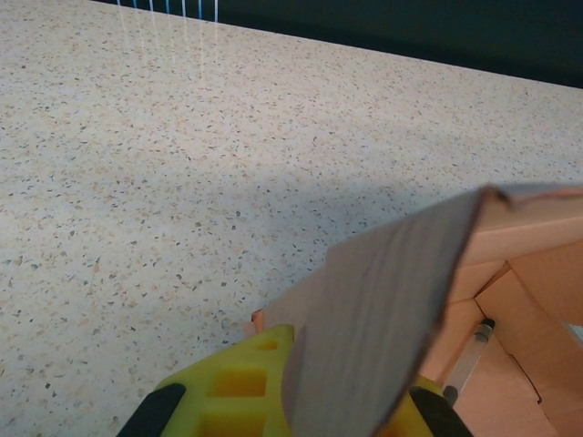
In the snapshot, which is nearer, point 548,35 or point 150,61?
point 150,61

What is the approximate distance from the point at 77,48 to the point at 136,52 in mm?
50

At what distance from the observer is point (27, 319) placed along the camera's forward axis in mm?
176

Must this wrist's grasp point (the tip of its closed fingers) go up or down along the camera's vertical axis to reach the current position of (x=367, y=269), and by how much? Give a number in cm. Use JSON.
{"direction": "up", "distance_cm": 2.5}

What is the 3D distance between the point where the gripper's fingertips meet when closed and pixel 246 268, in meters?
0.12

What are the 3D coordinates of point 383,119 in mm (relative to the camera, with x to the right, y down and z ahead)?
(86, -92, 331)

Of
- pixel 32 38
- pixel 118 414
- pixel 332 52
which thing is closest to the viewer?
pixel 118 414

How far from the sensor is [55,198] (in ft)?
0.73

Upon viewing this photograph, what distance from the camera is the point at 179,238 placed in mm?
218

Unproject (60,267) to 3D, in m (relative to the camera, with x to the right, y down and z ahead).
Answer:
(-0.128, 0.027, 0.195)

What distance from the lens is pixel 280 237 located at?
0.23 meters

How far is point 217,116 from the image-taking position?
29.5 cm

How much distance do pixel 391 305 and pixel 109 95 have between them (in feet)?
1.02

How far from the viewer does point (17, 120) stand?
25.7 centimetres

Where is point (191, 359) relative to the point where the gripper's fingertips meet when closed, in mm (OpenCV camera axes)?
(-51, 36, 83)

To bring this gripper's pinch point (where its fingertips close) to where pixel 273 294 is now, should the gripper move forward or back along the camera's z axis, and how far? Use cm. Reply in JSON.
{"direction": "forward", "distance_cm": 11.2}

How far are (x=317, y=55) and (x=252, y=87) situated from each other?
10.3cm

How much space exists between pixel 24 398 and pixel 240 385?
0.14 metres

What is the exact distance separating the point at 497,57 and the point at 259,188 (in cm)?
38.8

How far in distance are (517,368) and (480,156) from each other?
0.19 meters

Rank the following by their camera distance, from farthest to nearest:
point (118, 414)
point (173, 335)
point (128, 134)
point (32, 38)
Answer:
point (32, 38), point (128, 134), point (173, 335), point (118, 414)

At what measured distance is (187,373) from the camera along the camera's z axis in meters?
0.07

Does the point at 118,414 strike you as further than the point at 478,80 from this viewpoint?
No

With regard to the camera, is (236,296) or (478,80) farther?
(478,80)

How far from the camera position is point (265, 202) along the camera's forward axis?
246 mm

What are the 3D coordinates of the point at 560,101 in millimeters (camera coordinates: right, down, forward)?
(317, -137, 413)

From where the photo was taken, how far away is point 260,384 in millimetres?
70
